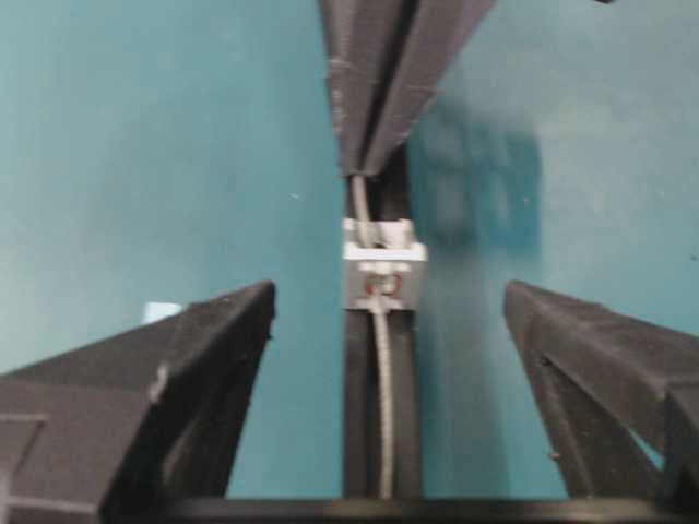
sensor-to-pixel <174, 300> distance - 23 cm.
range to pixel <265, 209> - 25 cm.
pixel <251, 151> depth from viewpoint - 26 cm.
d(pixel <251, 151>, pixel <279, 408>) - 10 cm.
farther one between pixel <294, 264> and pixel <279, 19> - Pixel <279, 19>.
